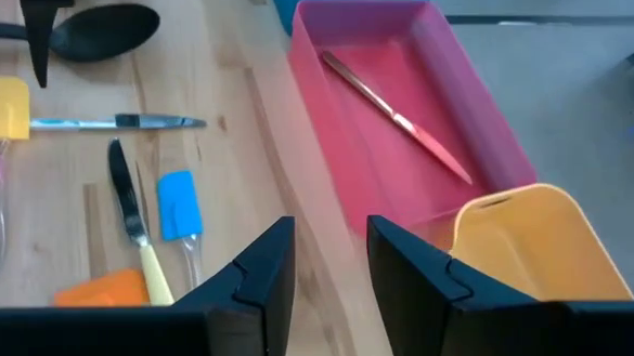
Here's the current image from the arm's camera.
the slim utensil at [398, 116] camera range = 41 cm
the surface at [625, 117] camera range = 205 cm
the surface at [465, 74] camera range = 41 cm
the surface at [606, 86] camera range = 213 cm
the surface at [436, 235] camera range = 32 cm
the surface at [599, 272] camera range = 32 cm
